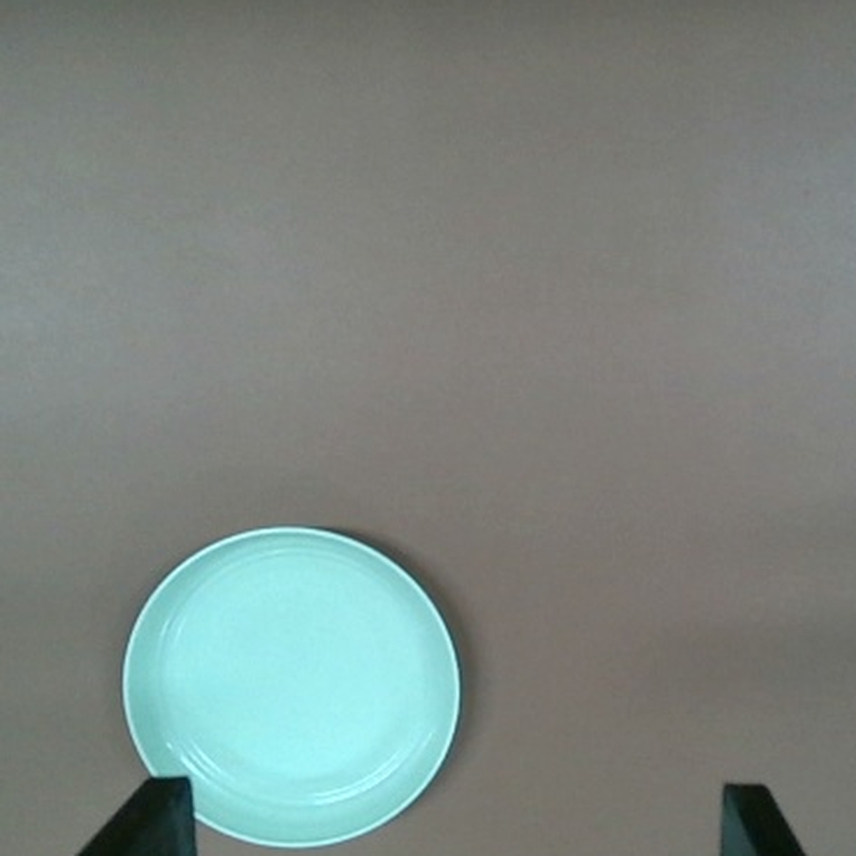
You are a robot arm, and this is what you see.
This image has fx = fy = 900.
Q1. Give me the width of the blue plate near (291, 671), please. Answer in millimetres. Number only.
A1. 198

